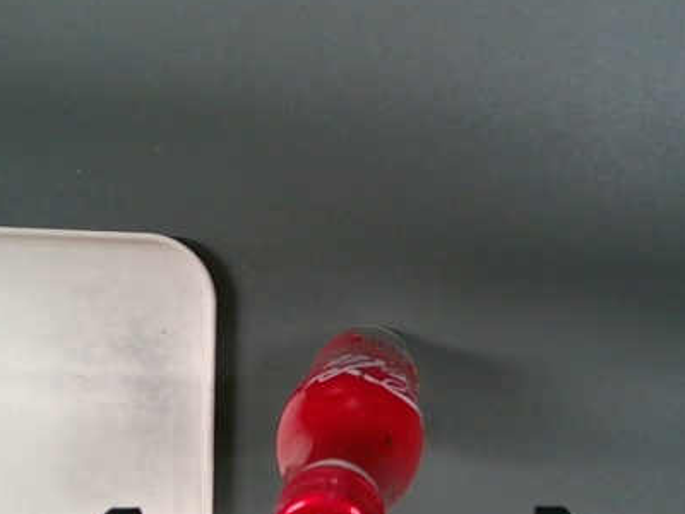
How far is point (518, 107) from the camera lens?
32.6 centimetres

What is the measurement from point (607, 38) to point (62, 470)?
354 millimetres

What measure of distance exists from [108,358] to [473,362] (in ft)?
0.61

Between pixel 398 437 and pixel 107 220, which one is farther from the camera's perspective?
pixel 107 220

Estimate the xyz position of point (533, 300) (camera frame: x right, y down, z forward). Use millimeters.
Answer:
(96, 22, 329)

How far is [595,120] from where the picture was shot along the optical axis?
0.32 m

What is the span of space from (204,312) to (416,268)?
109 millimetres

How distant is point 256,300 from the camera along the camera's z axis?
0.34 metres

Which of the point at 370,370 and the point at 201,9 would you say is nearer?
the point at 370,370

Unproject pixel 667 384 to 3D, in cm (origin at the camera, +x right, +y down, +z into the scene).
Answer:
(16.6, 6.5, 32.6)

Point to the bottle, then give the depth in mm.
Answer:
(346, 448), 190 mm

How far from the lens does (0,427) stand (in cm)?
34.8

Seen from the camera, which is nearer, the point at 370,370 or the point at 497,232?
the point at 370,370

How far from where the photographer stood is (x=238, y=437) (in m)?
0.34

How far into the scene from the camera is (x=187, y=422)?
341 mm

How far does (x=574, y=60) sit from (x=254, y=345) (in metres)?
0.21

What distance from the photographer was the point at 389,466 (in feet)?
0.65

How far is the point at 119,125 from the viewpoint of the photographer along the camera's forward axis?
339 millimetres
